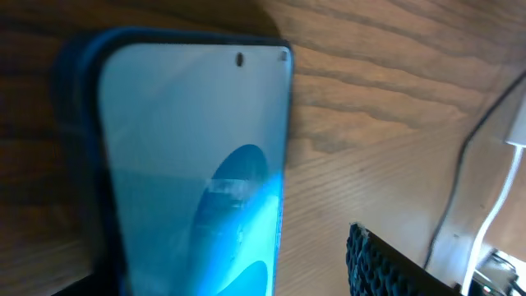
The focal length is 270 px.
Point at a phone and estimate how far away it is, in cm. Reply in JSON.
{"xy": [173, 97], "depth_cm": 6.3}
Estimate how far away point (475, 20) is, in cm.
18.9
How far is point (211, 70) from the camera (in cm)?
6.8
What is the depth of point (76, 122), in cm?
6.2
